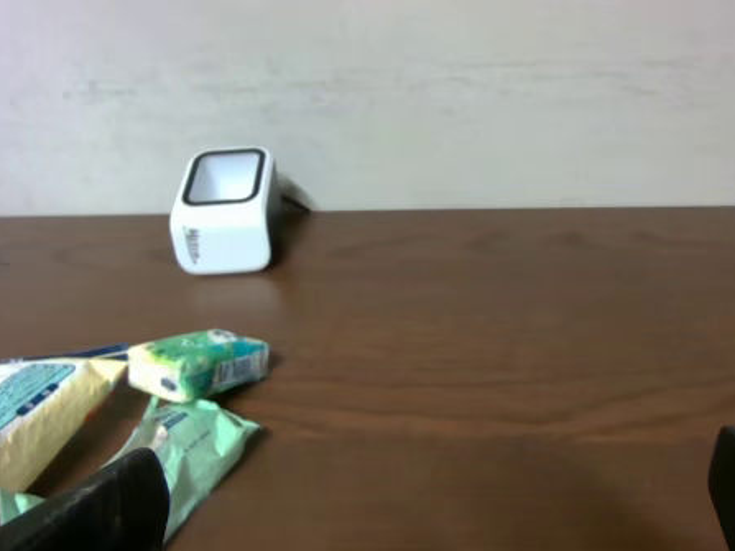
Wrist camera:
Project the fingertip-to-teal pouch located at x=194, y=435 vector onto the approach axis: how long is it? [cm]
16cm

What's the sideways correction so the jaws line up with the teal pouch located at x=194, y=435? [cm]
13cm to the left

